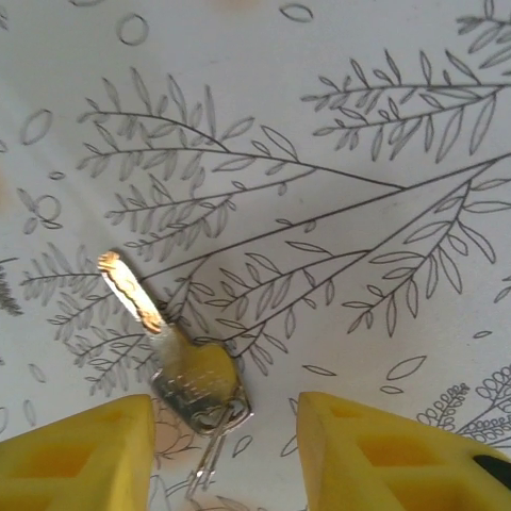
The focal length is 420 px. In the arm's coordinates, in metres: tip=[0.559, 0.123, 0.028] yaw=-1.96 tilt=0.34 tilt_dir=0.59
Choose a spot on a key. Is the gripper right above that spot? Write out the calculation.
Key: pixel (184, 367)
Spot straight below the gripper: (235, 393)
Gap right in the picture ≈ -0.013 m
Gap up in the picture ≈ 0.005 m
Picture right, in the arm's axes = (cos(yaw), sin(yaw)) = (cos(-1.96), sin(-1.96)) = (-0.379, -0.925)
Picture up, in the arm's axes = (-sin(yaw), cos(yaw)) = (0.925, -0.379)
Move = gap right × picture right + gap up × picture up = -0.013 × (-0.379, -0.925) + 0.005 × (0.925, -0.379) = (0.010, 0.010) m
Goal = tip + move = (0.559, 0.123) + (0.010, 0.010) = (0.569, 0.133) m
Length of the move = √(0.010² + 0.010²) = 0.014 m
Lined up (within 0.02 m)? 0.014 < 0.02, so yes
